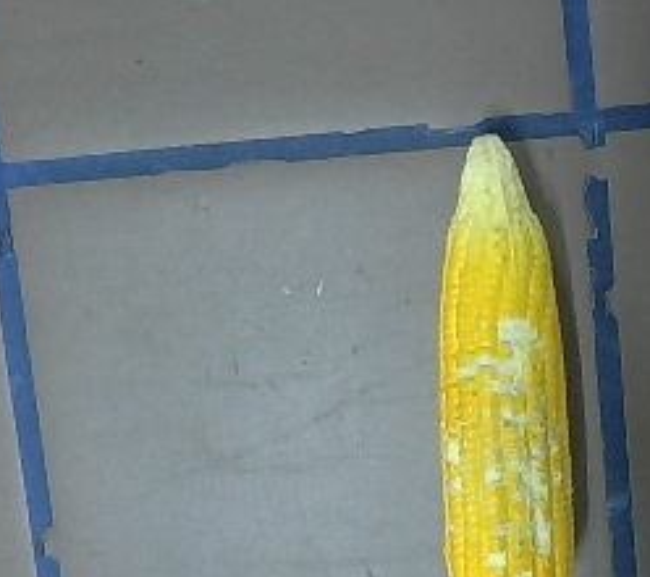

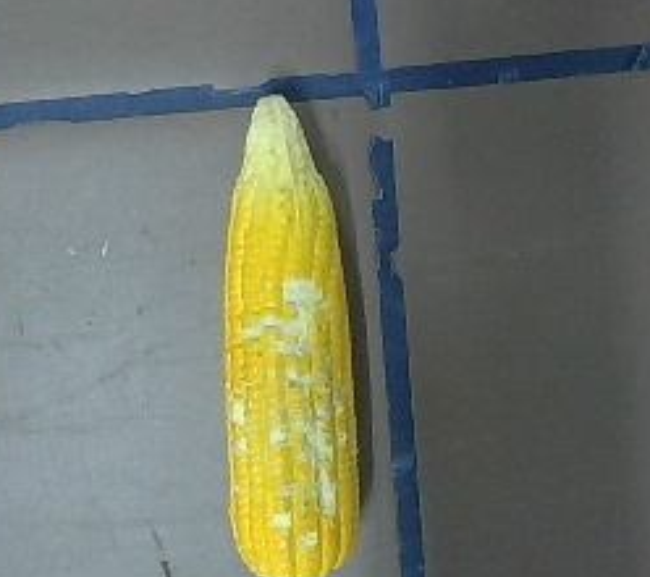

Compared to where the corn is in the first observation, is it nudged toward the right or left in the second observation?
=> Left.
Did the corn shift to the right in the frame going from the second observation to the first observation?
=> Yes.
